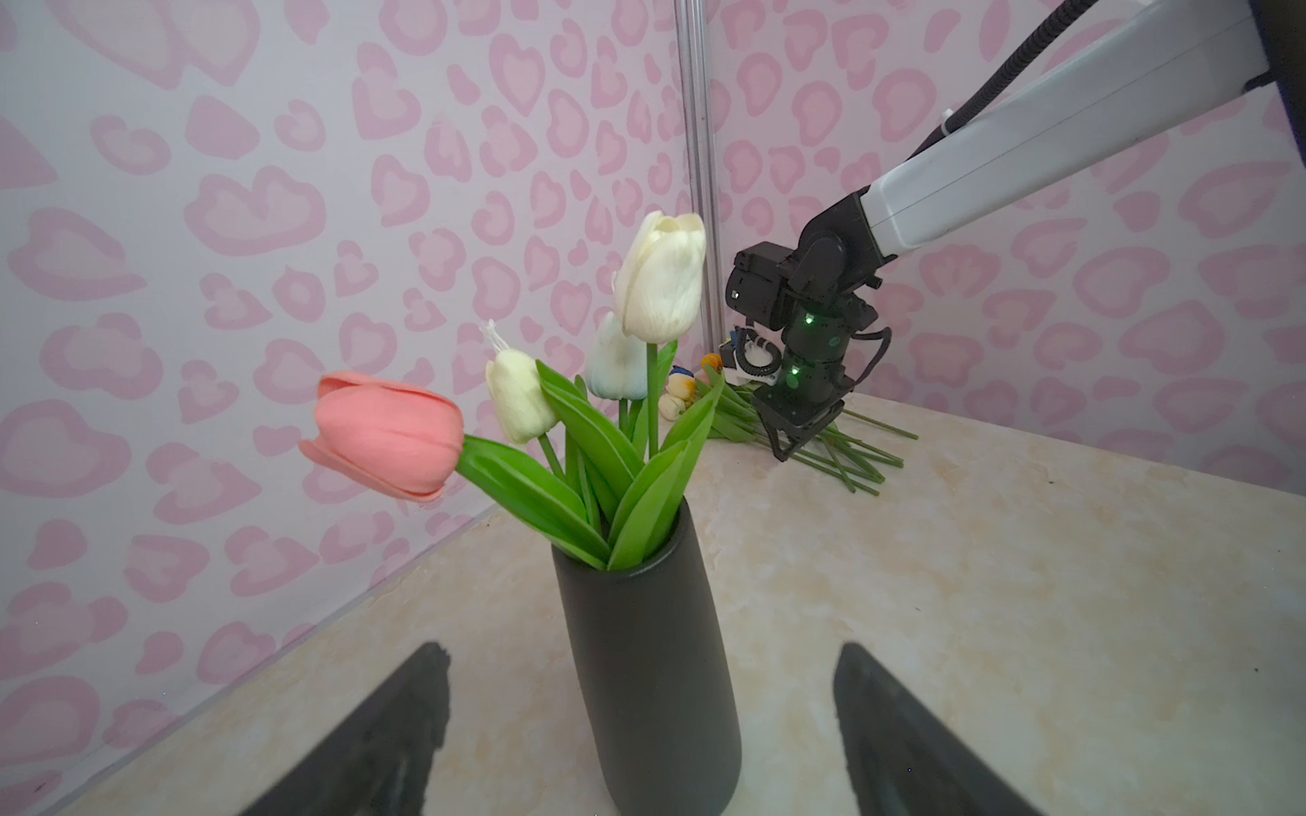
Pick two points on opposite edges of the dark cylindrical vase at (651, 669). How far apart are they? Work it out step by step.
Physical span ≈ 8.0 cm
Edge pixels: (581, 686), (724, 653)
Apparent span = √((724 - 581)² + (686 - 653)²) = 147 px
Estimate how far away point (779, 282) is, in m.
0.436
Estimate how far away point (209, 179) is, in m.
0.380
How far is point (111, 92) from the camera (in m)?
0.336
